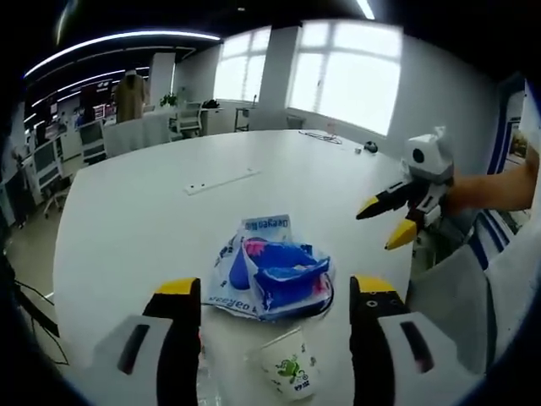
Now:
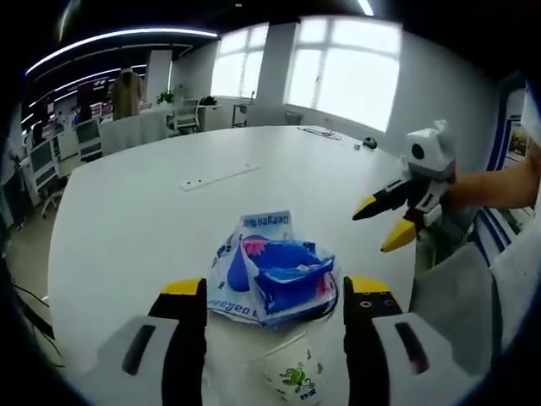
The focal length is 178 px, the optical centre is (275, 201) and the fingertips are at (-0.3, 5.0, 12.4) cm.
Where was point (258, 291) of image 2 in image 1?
[257, 288]
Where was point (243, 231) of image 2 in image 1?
[245, 233]
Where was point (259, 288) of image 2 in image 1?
[258, 285]
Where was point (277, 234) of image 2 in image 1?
[276, 236]
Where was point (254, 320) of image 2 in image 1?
[253, 315]
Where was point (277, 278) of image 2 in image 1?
[275, 277]
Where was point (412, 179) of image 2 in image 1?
[413, 182]
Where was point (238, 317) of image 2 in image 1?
[239, 312]
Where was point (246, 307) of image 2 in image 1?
[246, 303]
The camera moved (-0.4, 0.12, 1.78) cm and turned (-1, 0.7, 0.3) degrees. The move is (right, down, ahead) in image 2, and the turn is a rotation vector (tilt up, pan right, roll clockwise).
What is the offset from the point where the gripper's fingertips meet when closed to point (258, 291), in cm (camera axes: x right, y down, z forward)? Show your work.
Same point in image 1: (257, 288)
Lens distortion: small
Corrected for the turn = (257, 288) rotated by (1, -0.7, -0.3) degrees = (255, 284)
Disparity in y = 284 - 291 = -7 px, too small to triangulate
Estimated depth ≈ 17.3 cm
Right of the camera ≈ -1.8 cm
Down from the camera ≈ 9.6 cm
Offset = (right, down, depth) - fingertips = (-1.8, 9.6, 17.3) - (-0.3, 5.0, 12.4) = (-1.5, 4.6, 4.9) cm
Between the fingers? no
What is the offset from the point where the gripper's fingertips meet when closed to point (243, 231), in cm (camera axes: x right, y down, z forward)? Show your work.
Same point in image 1: (245, 233)
Lens distortion: small
Corrected for the turn = (245, 233) rotated by (1, -0.7, -0.3) degrees = (243, 230)
Disparity in y = 230 - 231 = -1 px, too small to triangulate
Estimated depth ≈ 32.7 cm
Right of the camera = (x - centre x) × depth / focal length = (243 - 275) × 32.7 / 178 = -5.9 cm
Down from the camera = (y - centre y) × depth / focal length = (231 - 201) × 32.7 / 178 = 5.5 cm
Offset = (right, down, depth) - fingertips = (-5.9, 5.5, 32.7) - (-0.3, 5.0, 12.4) = (-5.6, 0.5, 20.3) cm
Between the fingers? no
